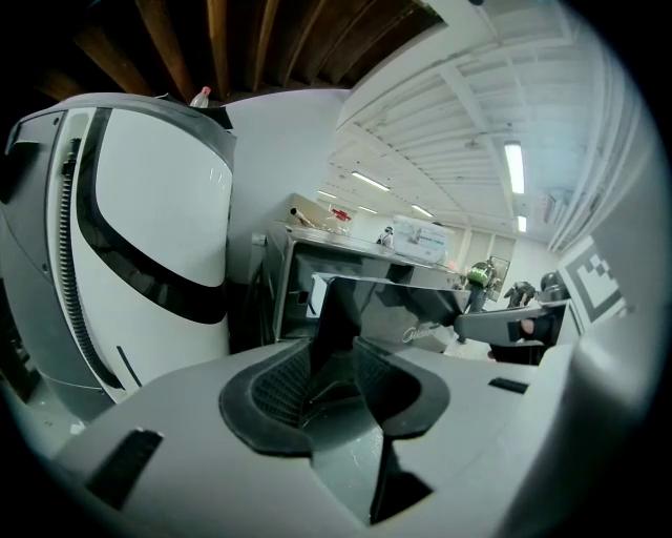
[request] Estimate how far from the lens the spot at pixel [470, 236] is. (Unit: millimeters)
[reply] Estimated at 4479 millimeters.
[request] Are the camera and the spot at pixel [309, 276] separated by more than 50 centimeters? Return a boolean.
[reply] False
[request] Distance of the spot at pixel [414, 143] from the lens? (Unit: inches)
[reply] That's 80.9 inches.
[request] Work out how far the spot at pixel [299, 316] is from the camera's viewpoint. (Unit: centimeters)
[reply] It's 21.6 centimeters away.
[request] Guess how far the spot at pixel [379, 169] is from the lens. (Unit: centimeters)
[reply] Roughly 340.0 centimeters from the viewpoint.
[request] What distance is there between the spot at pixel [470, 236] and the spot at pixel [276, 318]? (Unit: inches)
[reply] Somewhere around 257.8 inches.
